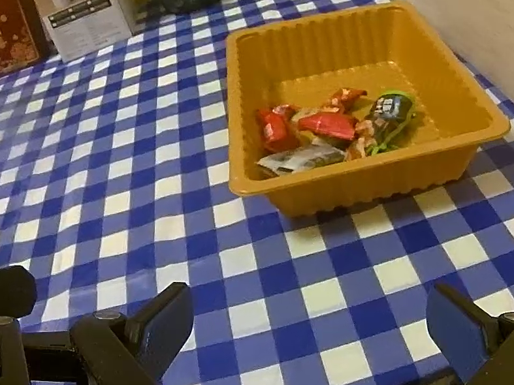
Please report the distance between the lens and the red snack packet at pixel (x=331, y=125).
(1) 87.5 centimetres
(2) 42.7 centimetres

2

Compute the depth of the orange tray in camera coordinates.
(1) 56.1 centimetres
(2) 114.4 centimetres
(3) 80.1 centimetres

1

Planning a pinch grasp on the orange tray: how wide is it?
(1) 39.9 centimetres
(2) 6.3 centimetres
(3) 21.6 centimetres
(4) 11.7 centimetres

3

